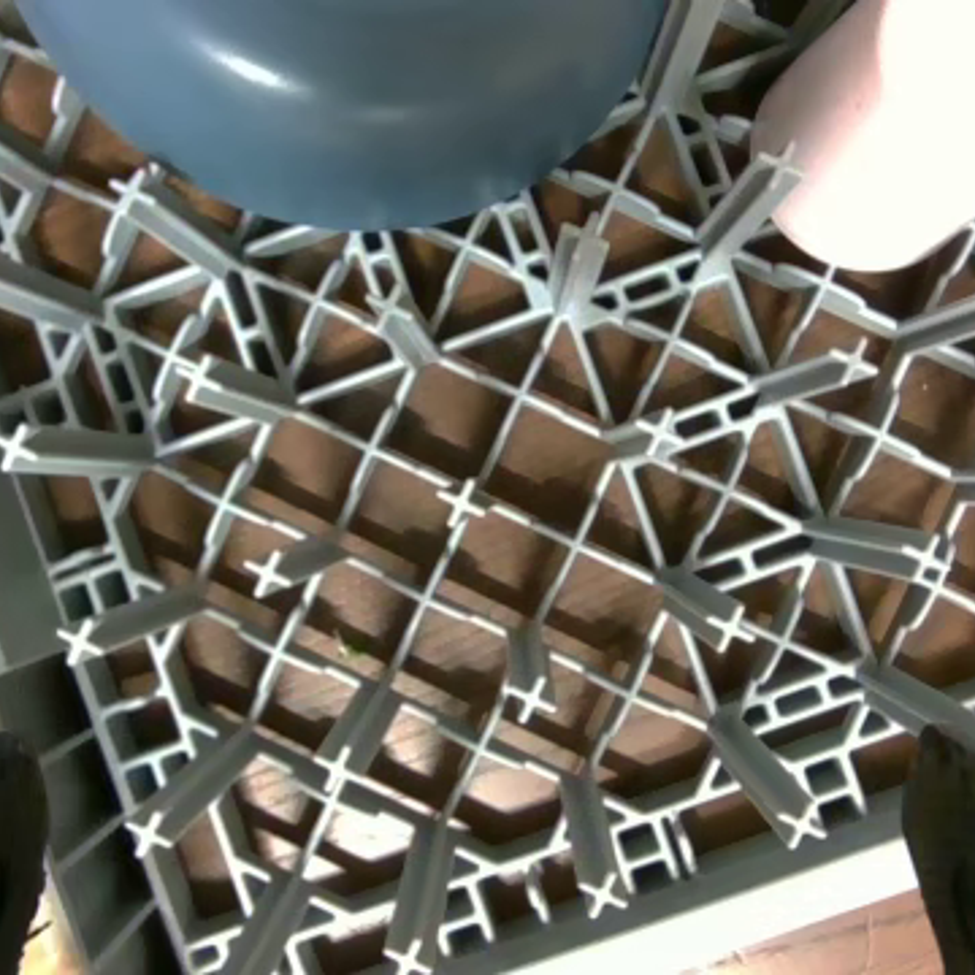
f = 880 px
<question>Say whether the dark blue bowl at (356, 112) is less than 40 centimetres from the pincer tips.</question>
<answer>Yes</answer>
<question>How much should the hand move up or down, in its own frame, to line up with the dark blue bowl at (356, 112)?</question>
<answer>6.4 centimetres up</answer>
